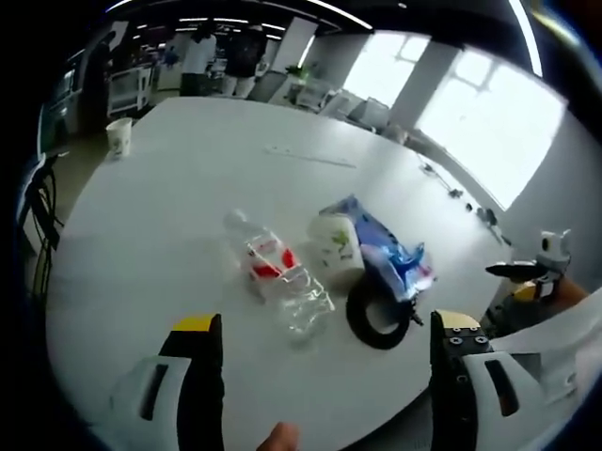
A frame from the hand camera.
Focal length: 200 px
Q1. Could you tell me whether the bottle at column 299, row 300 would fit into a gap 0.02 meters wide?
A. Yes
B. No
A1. B

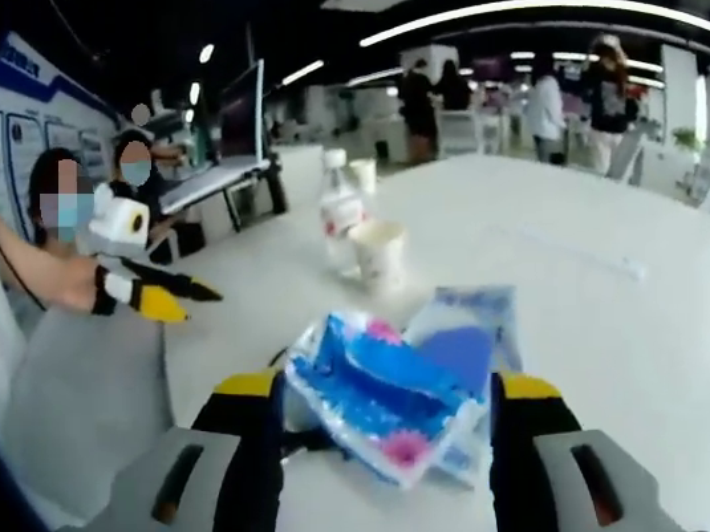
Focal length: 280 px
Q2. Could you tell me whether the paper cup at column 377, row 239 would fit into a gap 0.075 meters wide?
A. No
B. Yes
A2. B

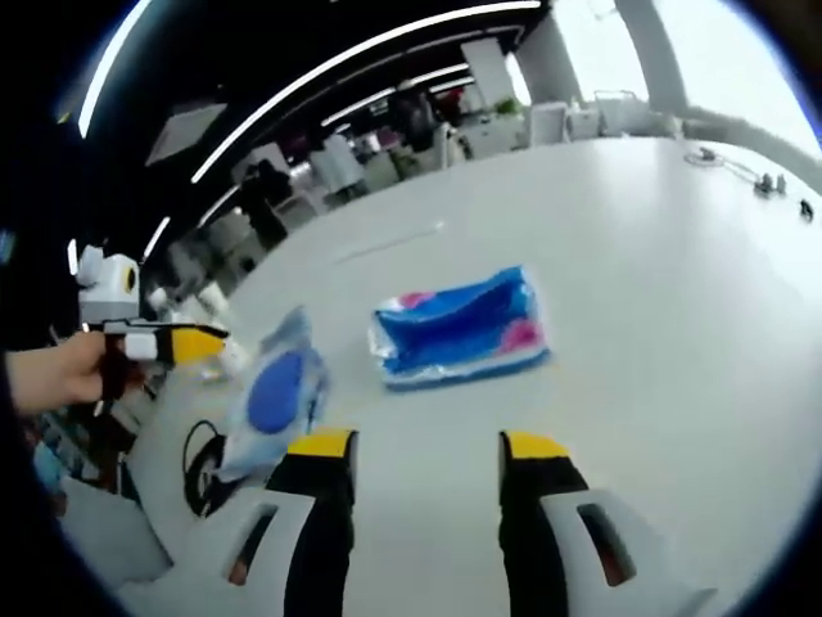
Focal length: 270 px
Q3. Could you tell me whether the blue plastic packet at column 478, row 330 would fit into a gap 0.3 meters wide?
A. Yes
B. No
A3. A

